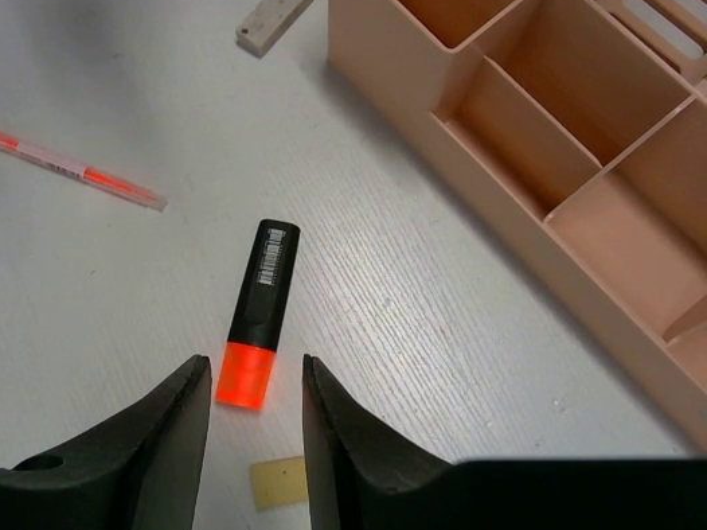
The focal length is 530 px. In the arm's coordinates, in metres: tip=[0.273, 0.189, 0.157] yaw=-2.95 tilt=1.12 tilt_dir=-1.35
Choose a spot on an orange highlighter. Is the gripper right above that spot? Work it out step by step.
Orange highlighter: pixel (260, 310)
Going straight down, the gripper lands at: (280, 400)
Error right in the picture ≈ -0.011 m
Error up in the picture ≈ 0.047 m
Picture right, in the arm's axes = (cos(yaw), sin(yaw)) = (cos(-2.95), sin(-2.95)) = (-0.982, -0.190)
Picture up, in the arm's axes = (-sin(yaw), cos(yaw)) = (0.190, -0.982)
Move = error right · picture right + error up · picture up = -0.011 · (-0.982, -0.190) + 0.047 · (0.190, -0.982) = (0.020, -0.044) m
New position = tip + move = (0.273, 0.189) + (0.020, -0.044) = (0.293, 0.145) m
Length of the move = √(0.020² + (-0.044)²) = 0.048 m
Lined up (within 0.02 m)? 0.048 ≥ 0.02, so no
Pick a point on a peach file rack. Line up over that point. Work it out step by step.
Peach file rack: pixel (553, 54)
Going straight down, the gripper lands at: (280, 400)
Error right in the picture ≈ 0.136 m
Error up in the picture ≈ 0.166 m
Picture right, in the arm's axes = (cos(yaw), sin(yaw)) = (cos(-2.95), sin(-2.95)) = (-0.982, -0.190)
Picture up, in the arm's axes = (-sin(yaw), cos(yaw)) = (0.190, -0.982)
Move = error right · picture right + error up · picture up = 0.136 · (-0.982, -0.190) + 0.166 · (0.190, -0.982) = (-0.102, -0.189) m
New position = tip + move = (0.273, 0.189) + (-0.102, -0.189) = (0.171, 0.000) m
Length of the move = √((-0.102)² + (-0.189)²) = 0.215 m
Lined up before moving (within 0.02 m)? 0.215 ≥ 0.02, so no
